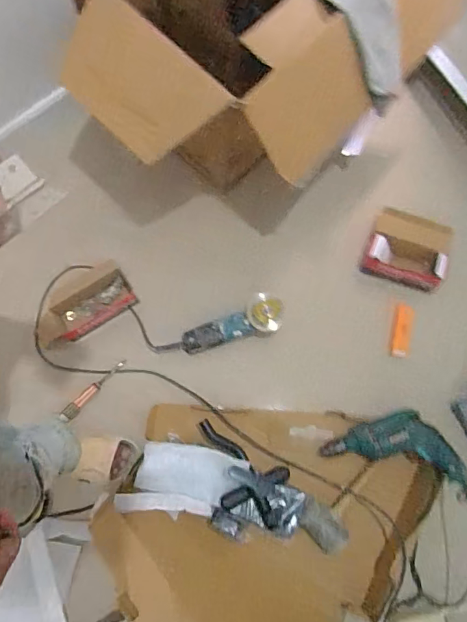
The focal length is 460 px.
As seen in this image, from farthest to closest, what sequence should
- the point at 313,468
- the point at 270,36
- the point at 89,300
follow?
the point at 89,300, the point at 313,468, the point at 270,36

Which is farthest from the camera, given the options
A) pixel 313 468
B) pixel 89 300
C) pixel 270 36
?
pixel 89 300

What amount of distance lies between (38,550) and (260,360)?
649 millimetres

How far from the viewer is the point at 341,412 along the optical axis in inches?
43.35

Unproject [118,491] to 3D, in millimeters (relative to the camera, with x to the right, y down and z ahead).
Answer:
(-246, 386, 974)

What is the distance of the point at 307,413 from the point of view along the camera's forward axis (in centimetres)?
109.9

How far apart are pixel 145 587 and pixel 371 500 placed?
1.642 feet

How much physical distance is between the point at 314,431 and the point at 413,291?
1.464 ft

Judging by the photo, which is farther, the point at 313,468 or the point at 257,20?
the point at 313,468

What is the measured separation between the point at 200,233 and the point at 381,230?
0.478 meters

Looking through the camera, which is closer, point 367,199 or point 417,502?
point 417,502

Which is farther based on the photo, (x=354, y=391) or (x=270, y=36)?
(x=354, y=391)

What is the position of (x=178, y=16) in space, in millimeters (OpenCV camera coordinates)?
(-113, -604, 940)

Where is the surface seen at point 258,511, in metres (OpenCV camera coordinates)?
(0.057, 0.448, 1.015)

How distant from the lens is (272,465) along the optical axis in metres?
1.049

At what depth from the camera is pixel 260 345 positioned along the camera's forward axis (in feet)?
3.818

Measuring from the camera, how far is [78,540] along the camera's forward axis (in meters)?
0.983

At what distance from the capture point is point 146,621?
2.721 ft

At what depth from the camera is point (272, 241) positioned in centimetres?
122.9

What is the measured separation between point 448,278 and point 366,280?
0.209 m

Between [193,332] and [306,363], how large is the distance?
0.969 feet

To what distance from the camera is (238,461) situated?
101.0 centimetres

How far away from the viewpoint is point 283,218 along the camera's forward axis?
123.0 cm
